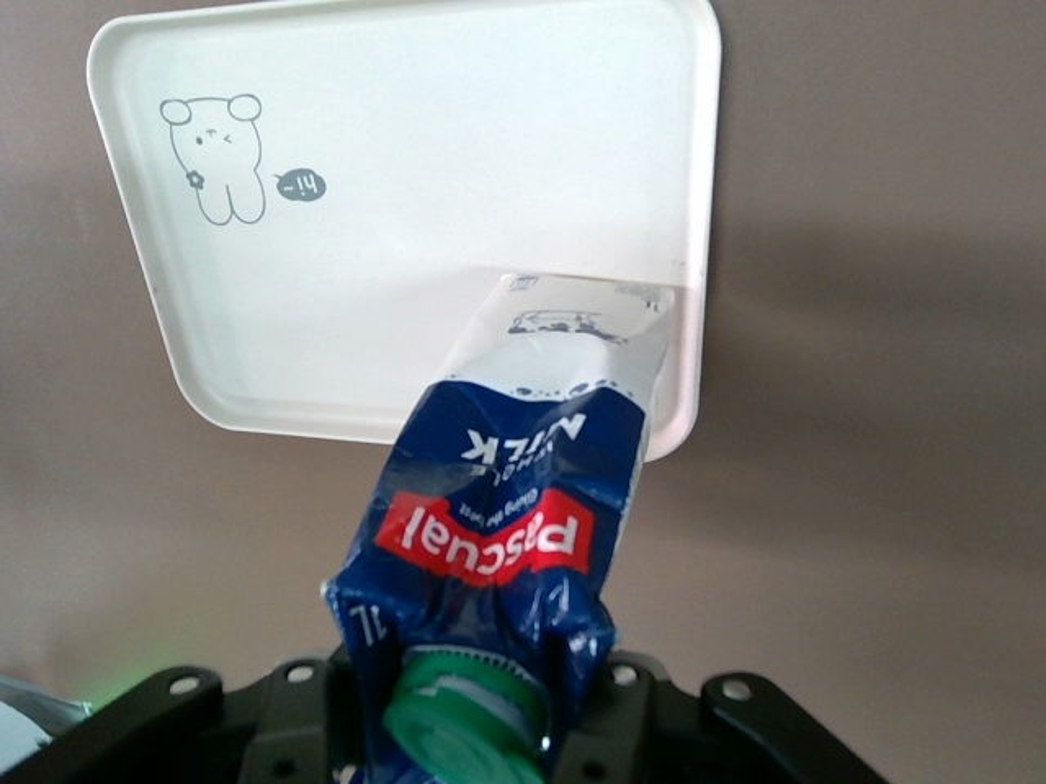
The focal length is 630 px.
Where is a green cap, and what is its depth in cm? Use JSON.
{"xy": [466, 704], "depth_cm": 10.8}
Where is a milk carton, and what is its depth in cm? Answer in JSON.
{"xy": [515, 523], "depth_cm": 13.1}
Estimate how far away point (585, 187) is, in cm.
28.8
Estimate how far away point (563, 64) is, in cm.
27.0
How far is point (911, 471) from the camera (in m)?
0.306
